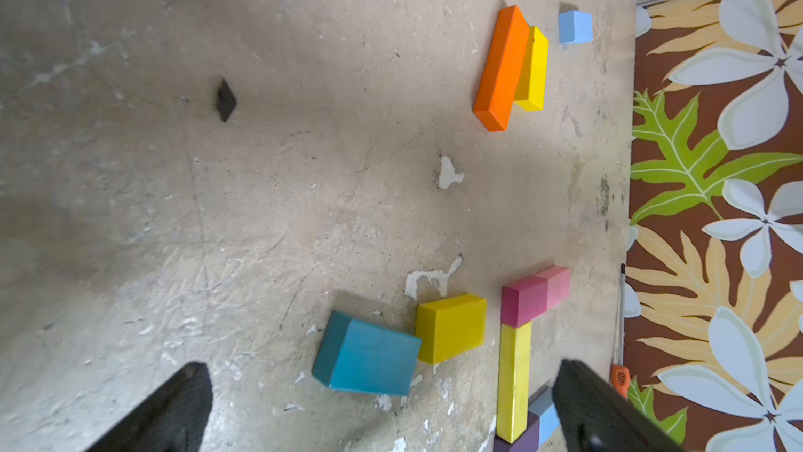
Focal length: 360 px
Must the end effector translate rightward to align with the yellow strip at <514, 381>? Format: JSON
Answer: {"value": true}
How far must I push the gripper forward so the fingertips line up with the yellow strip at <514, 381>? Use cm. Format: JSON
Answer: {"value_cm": 13}
